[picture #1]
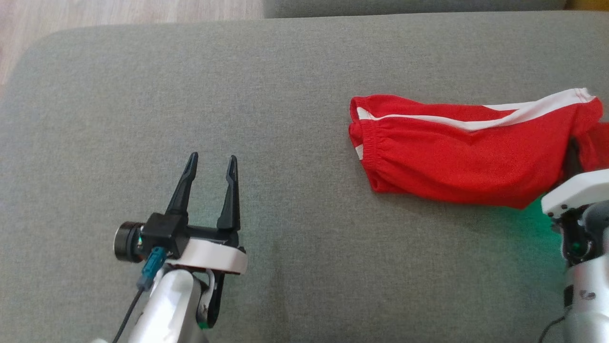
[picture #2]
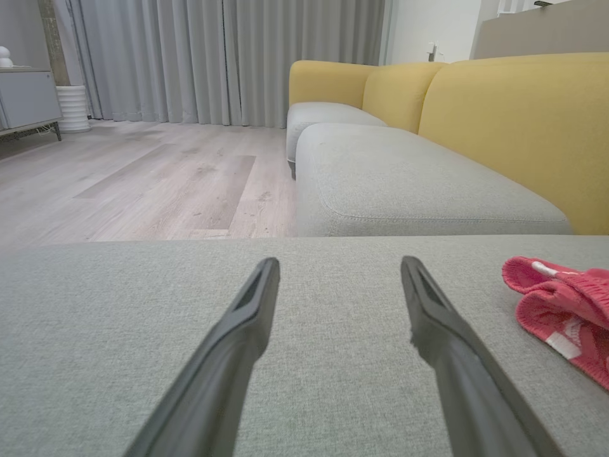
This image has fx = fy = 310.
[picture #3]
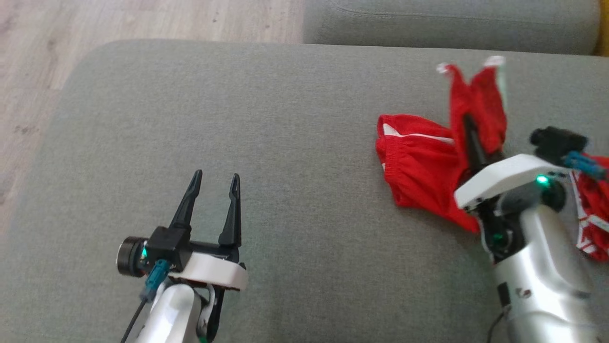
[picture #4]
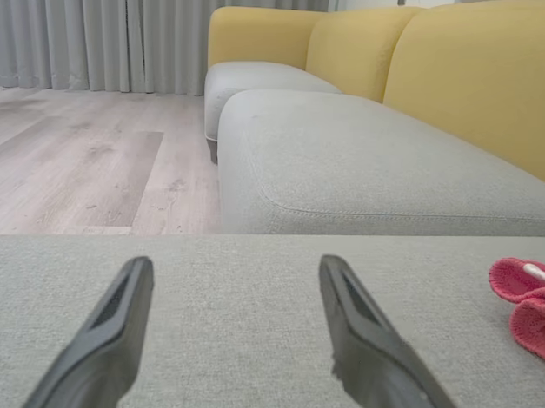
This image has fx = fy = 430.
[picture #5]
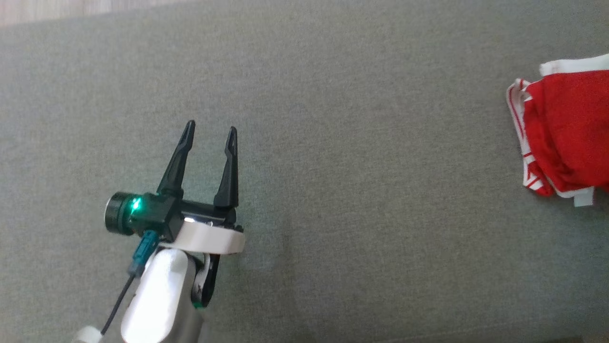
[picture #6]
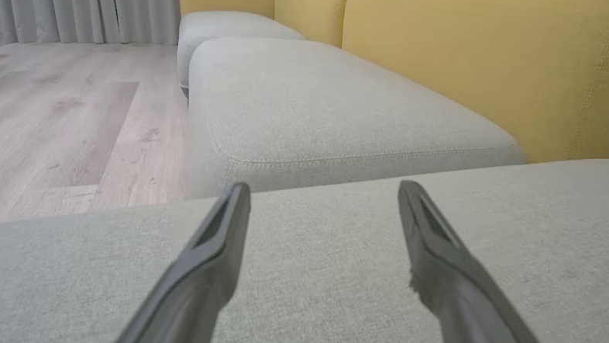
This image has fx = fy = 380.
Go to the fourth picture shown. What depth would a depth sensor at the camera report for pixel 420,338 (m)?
0.27
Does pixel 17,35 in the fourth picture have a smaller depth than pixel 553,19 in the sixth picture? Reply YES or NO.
NO
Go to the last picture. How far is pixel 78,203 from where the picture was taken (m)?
0.98
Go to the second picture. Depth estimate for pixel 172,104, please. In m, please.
3.39
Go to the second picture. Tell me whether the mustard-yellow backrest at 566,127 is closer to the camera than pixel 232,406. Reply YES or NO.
NO
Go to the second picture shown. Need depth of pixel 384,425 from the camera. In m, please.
0.16
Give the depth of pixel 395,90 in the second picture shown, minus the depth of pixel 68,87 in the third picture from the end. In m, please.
-1.58
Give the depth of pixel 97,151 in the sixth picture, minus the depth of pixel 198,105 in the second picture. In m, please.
-2.13
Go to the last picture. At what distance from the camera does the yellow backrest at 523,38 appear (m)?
0.69
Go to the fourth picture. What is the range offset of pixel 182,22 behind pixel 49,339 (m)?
3.13
